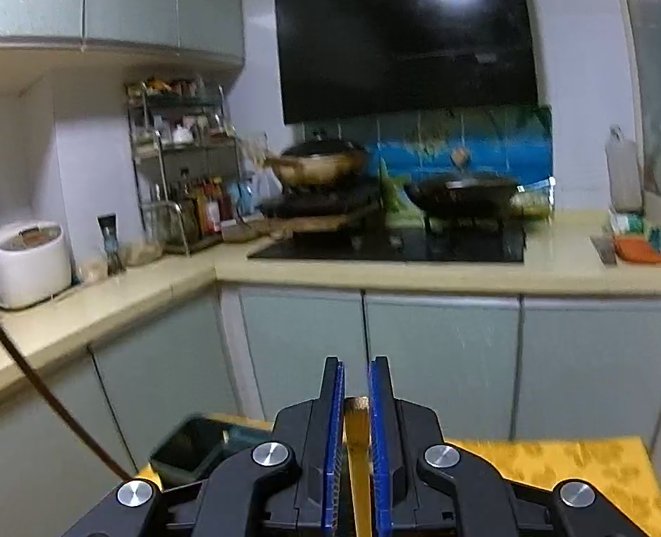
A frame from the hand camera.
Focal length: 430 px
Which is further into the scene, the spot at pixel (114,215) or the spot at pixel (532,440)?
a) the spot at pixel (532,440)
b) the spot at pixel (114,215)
b
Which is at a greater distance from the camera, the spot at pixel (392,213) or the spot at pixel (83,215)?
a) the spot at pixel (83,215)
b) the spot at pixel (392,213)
b
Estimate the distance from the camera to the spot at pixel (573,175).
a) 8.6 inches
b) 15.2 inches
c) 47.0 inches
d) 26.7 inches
c
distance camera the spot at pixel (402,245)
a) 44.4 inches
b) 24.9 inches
a
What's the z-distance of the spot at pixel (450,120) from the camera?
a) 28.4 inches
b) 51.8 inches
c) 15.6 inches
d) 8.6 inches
b
